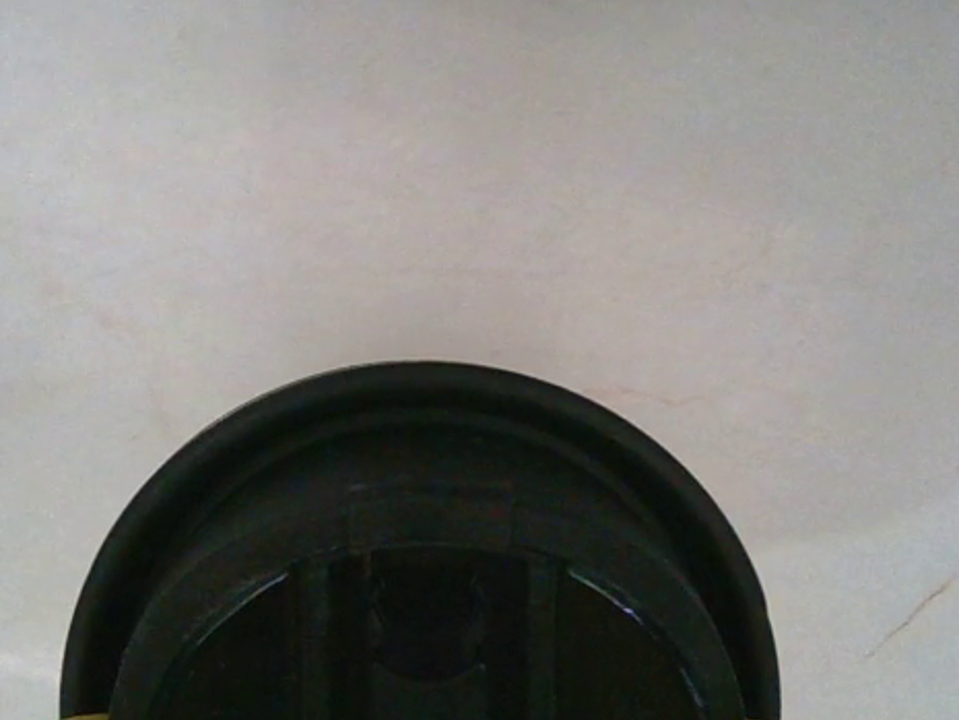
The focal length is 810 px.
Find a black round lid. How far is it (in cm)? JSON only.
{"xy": [423, 642], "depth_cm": 8.5}
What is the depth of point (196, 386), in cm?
20.0
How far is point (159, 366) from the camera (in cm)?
19.9
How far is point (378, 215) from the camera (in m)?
0.194
